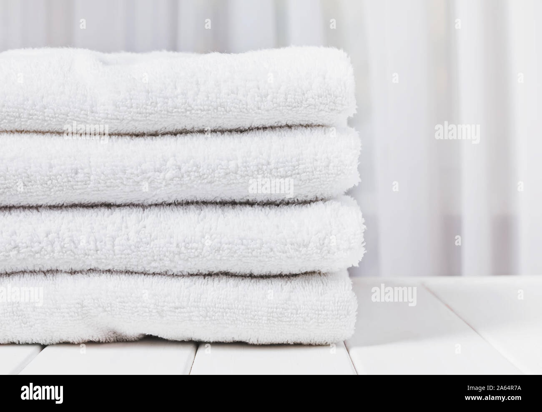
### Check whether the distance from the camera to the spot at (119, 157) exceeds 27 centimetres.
Yes.

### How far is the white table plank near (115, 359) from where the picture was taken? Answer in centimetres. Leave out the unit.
44.5

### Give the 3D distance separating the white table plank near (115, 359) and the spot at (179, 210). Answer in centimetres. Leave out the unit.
9.8

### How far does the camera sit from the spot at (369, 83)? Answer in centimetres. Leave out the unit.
62.5

